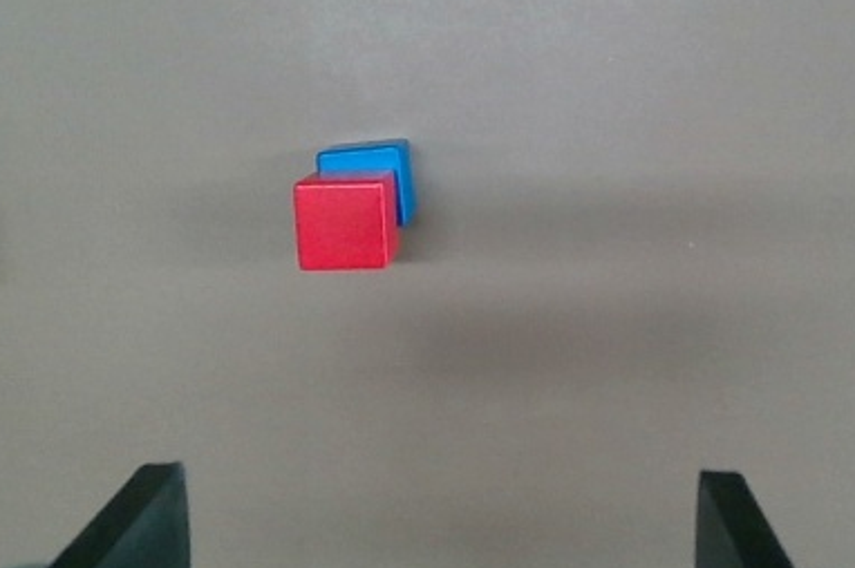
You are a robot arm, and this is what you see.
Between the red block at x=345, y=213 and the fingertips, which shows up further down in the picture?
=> The fingertips.
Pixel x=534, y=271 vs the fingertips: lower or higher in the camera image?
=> Higher.
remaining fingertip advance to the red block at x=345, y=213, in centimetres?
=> Around 30.9 cm.
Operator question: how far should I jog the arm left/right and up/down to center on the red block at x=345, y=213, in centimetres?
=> Left by 7.4 cm and up by 0.3 cm.
